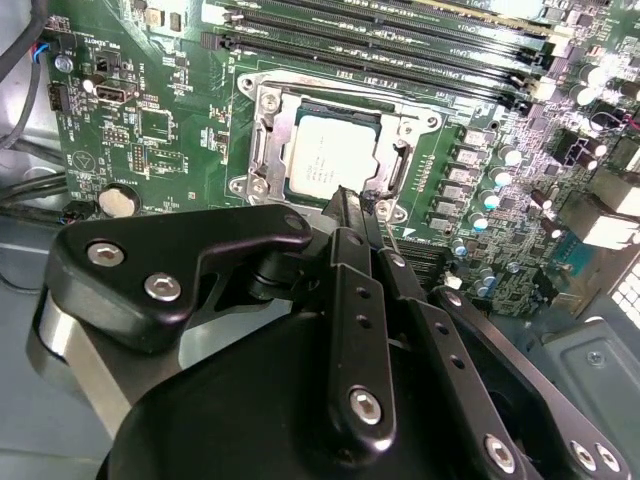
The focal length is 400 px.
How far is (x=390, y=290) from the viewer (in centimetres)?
10.8

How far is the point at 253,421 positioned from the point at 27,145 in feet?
0.800

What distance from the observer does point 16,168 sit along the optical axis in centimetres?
23.6

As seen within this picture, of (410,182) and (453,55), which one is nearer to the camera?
(453,55)

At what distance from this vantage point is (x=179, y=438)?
0.177 ft

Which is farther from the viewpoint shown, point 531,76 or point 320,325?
point 531,76

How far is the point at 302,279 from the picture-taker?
0.110 meters

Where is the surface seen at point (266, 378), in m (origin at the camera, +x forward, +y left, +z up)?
(0.069, 0.009, -0.025)

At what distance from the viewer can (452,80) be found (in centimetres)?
18.9

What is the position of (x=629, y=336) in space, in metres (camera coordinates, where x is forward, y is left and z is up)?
(0.198, -0.157, -0.050)

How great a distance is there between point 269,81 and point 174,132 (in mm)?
58

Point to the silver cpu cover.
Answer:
(261, 139)

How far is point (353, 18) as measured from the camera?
0.571 ft

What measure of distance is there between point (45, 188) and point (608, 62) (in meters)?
0.310

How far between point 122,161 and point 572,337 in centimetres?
26.3

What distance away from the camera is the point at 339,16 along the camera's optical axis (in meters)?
0.173

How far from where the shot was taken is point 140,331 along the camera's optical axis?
0.221 ft

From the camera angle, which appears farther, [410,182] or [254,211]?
[410,182]
